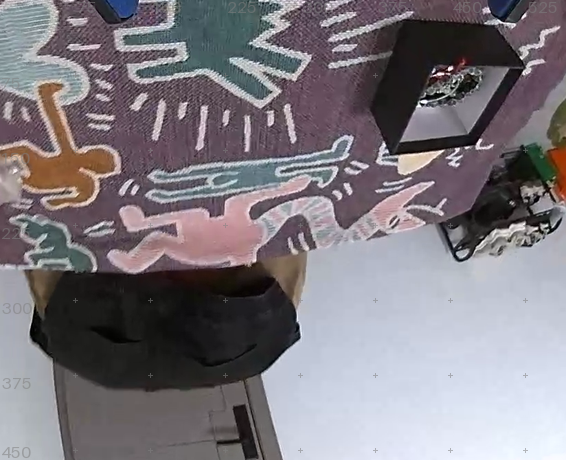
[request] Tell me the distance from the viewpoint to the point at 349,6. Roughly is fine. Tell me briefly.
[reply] I'd say 290 millimetres.
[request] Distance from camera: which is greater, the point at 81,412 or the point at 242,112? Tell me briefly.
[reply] The point at 81,412 is further away.
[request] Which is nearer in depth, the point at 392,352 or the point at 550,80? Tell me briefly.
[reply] Going with the point at 550,80.
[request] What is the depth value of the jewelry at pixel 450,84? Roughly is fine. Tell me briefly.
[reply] Maybe 358 millimetres.
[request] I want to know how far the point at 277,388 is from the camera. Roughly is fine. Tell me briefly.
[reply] Roughly 1691 millimetres.
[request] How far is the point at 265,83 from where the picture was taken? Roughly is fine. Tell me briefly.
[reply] It's roughly 351 millimetres from the lens.
